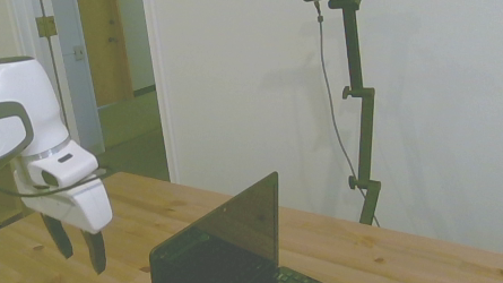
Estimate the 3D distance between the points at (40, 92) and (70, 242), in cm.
29.1
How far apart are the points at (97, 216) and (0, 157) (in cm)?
15.6
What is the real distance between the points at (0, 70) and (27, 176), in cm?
15.5
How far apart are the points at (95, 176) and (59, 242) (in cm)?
18.7
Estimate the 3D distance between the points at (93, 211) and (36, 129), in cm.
13.5
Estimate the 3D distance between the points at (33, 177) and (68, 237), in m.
0.174
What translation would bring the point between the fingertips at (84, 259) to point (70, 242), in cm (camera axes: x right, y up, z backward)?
-2.9, 2.1, -2.5
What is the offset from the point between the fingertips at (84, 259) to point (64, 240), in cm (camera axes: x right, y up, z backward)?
-3.6, 2.7, -1.6
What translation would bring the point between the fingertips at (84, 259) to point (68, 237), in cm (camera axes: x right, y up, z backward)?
-3.2, 3.2, -2.1
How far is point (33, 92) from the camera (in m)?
0.595
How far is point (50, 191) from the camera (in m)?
0.670
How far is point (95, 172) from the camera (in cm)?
63.4
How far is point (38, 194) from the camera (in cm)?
69.4
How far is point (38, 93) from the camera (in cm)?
60.1
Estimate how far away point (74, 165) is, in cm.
61.0
